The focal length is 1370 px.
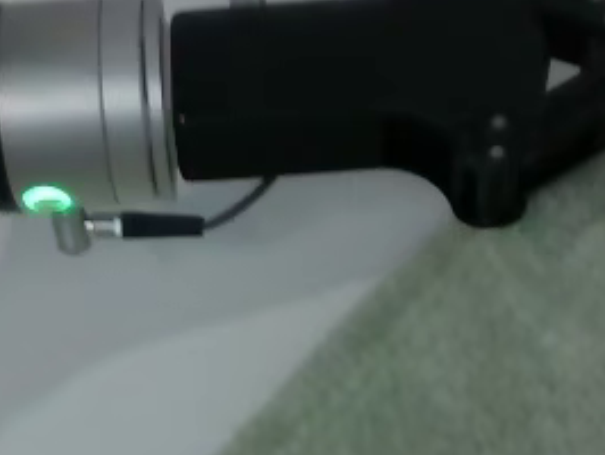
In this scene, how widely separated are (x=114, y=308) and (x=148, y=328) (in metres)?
0.020

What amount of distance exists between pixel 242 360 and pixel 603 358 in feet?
0.374

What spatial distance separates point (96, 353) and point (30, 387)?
2.8 cm

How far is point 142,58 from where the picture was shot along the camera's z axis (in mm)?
362

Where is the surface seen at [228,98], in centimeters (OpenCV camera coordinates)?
(-2.0, -3.4, 36.7)

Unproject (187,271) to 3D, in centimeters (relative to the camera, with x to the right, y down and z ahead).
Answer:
(-3.8, 1.5, 45.3)

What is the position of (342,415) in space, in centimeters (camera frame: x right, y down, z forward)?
(1.1, 5.2, 37.8)

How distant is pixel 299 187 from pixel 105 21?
0.109m

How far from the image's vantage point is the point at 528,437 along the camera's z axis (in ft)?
1.146

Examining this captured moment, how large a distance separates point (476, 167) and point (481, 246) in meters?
0.039

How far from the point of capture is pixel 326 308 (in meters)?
0.413

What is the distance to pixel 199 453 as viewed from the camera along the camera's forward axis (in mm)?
406

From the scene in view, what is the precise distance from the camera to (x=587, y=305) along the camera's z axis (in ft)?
1.189

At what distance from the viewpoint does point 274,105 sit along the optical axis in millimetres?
366

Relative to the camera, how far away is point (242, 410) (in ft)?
1.333

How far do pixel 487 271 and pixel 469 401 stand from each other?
39 millimetres

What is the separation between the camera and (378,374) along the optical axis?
14.95 inches

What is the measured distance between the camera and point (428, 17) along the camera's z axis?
14.84 inches
